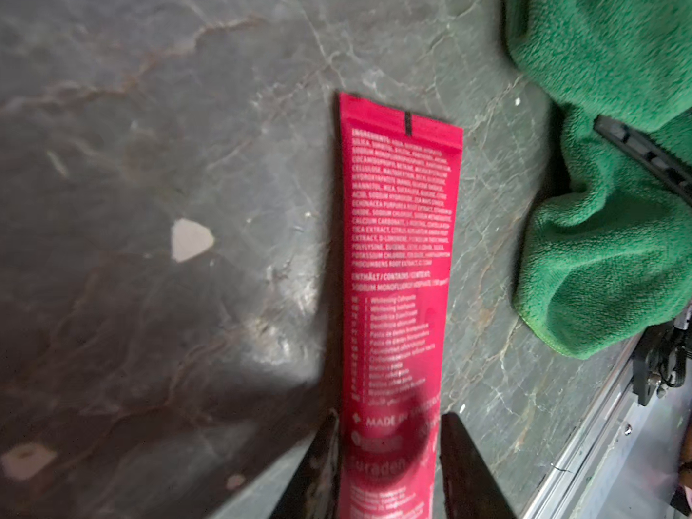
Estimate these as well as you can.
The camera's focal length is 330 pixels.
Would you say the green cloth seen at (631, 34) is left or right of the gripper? right
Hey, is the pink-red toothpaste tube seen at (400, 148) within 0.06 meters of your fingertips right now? no
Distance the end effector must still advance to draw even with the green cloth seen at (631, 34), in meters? approx. 0.060 meters
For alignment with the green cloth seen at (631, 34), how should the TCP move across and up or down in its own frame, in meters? 0.076 meters right, 0.097 meters up
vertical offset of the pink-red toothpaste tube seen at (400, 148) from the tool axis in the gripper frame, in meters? 0.069 meters up
